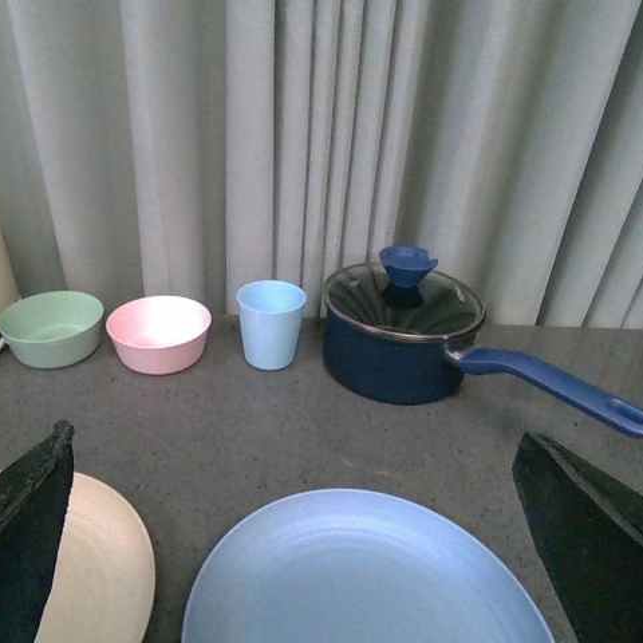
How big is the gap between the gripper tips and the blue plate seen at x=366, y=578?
Something like 32.3 cm.
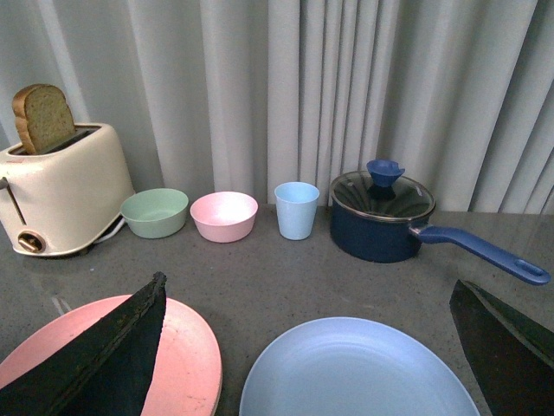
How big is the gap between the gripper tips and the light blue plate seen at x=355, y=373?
Something like 32.3 cm.
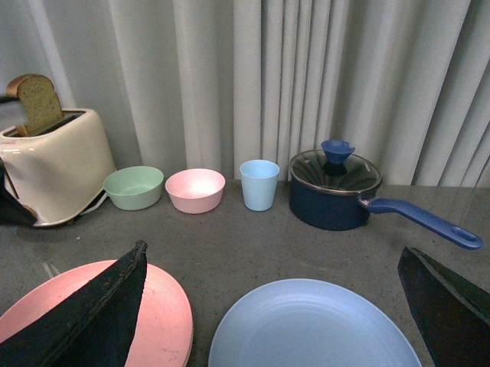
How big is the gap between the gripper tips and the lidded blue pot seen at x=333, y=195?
Something like 43.6 cm.
